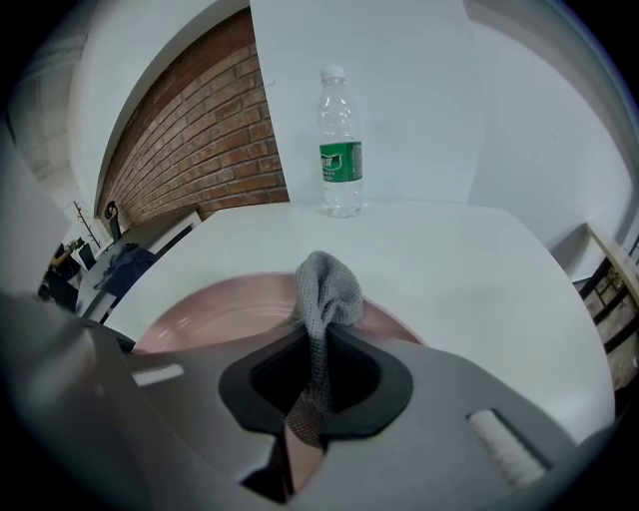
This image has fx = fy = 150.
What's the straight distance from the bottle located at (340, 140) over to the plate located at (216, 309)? 25.1 cm
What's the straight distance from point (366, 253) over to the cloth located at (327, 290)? 9.8 cm
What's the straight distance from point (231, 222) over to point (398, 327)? 37.7 cm
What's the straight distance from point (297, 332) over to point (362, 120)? 32.1 cm
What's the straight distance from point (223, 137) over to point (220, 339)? 66.2 cm
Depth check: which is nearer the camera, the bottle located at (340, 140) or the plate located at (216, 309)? the plate
